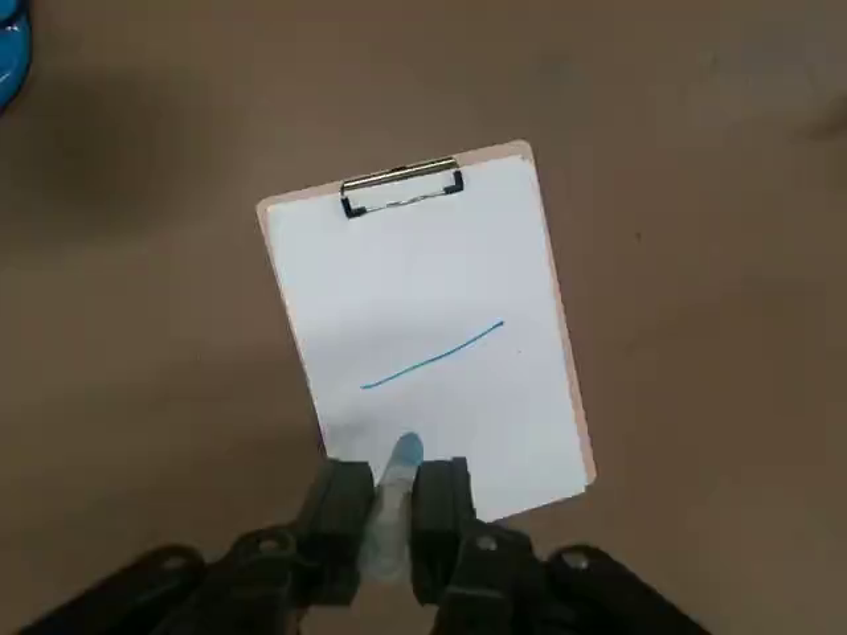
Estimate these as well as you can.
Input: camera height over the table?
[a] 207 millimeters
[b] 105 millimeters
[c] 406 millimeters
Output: c
